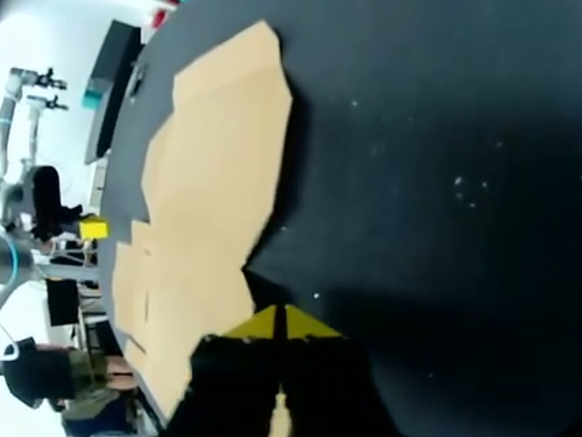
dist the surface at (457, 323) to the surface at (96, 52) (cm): 357.2
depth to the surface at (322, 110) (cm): 14.5
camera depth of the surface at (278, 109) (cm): 15.9
